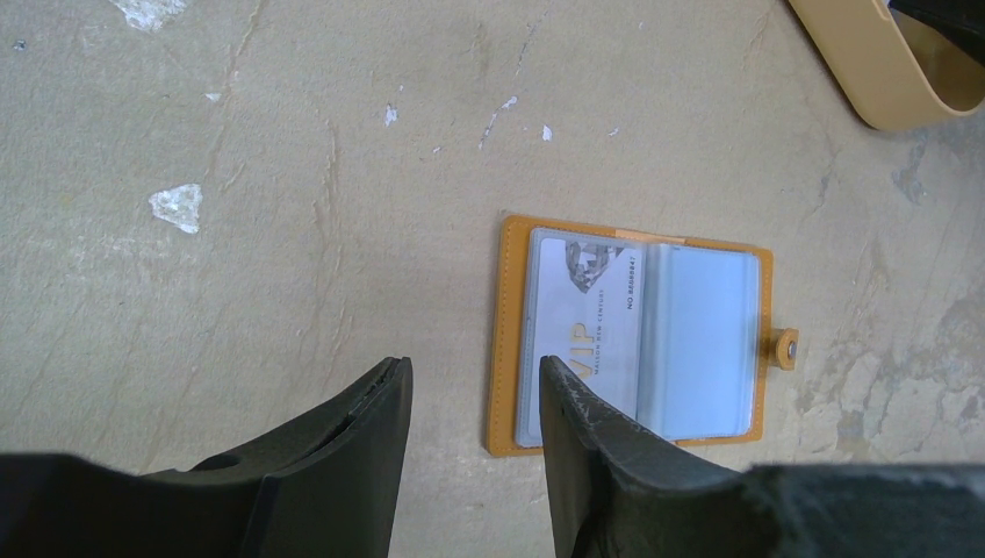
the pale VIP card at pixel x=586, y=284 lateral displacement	4.6 cm to the right
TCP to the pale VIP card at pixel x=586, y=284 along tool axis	6.9 cm
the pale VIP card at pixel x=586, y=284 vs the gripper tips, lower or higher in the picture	higher
